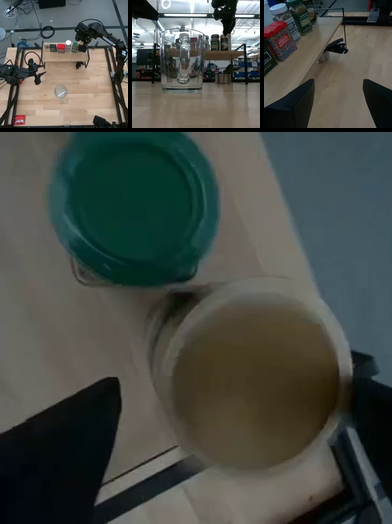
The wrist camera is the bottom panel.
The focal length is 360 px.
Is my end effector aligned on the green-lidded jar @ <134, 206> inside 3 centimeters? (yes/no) No
